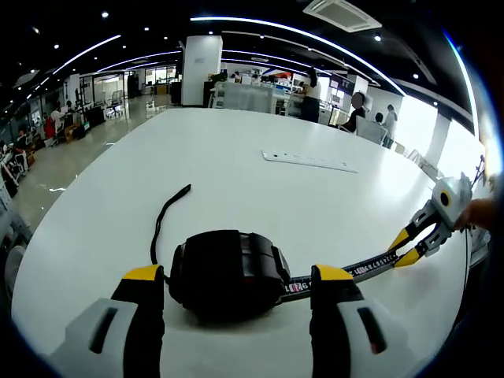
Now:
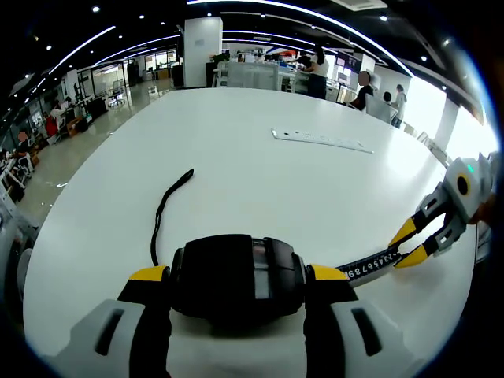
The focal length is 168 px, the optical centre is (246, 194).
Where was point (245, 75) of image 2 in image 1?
[241, 96]
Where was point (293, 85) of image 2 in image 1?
[287, 107]
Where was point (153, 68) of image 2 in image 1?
[152, 83]
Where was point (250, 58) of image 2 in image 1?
[247, 79]
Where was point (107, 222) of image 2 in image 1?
[108, 225]
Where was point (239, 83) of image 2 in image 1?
[234, 103]
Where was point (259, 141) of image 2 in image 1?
[252, 161]
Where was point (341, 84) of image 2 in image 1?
[334, 106]
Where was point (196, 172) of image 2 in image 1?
[193, 187]
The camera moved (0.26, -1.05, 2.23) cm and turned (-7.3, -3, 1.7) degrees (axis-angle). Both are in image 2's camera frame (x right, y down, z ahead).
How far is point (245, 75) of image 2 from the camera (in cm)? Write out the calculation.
Match in image 1: (241, 96)
Lens distortion: too large to triangulate
Depth ≈ 122.9 cm
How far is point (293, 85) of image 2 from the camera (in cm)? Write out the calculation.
Match in image 1: (287, 107)
Lens distortion: too large to triangulate
Depth ≈ 269.5 cm
